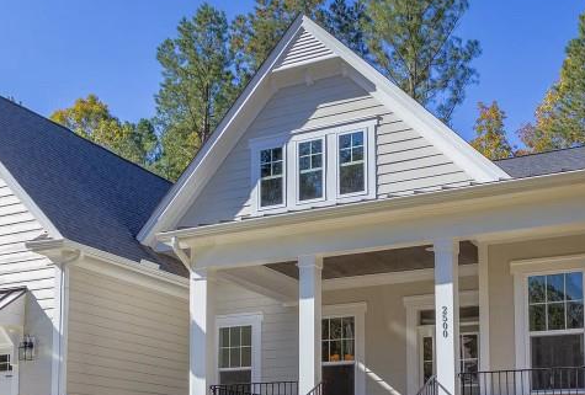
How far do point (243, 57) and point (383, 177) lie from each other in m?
23.9

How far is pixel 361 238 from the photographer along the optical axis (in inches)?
644

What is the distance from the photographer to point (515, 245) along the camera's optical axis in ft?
55.6

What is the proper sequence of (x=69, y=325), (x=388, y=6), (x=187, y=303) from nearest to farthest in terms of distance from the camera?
(x=69, y=325) < (x=187, y=303) < (x=388, y=6)

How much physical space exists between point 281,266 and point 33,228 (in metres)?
4.71

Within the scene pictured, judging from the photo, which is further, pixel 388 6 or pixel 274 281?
pixel 388 6

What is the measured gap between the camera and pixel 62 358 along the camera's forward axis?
1782cm

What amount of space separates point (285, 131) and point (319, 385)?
5.24m

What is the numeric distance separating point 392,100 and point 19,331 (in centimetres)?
791

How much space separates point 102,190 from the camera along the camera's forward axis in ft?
73.0

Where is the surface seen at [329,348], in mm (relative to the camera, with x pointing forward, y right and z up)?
(20127, 743, -3045)

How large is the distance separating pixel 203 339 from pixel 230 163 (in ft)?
12.3

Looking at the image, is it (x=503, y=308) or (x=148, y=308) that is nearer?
(x=503, y=308)

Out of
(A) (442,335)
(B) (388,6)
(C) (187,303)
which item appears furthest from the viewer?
(B) (388,6)

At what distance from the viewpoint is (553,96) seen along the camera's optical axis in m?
38.1

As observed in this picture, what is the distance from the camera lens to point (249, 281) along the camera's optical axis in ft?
64.6

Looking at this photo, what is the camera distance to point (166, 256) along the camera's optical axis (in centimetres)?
2170

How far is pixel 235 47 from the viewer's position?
4083 cm

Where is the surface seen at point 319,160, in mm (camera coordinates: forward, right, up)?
(18546, 496, 671)

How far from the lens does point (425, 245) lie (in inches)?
650

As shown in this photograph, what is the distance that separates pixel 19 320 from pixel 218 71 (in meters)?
23.8

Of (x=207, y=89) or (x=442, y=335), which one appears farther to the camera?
(x=207, y=89)

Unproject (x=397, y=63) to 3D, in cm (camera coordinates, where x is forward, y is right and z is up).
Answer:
(3720, 382, 488)
